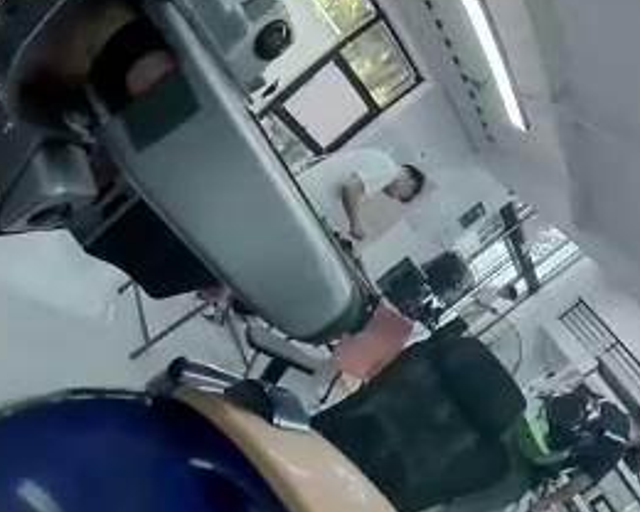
> Point x=569, y=456 is how far from the camera?
approximately 118 cm
> Now determine: point x=552, y=173 or point x=392, y=414, which is farther from the camera?
point x=552, y=173
> whether point x=375, y=331 is farther from the viewer than point x=397, y=471
yes
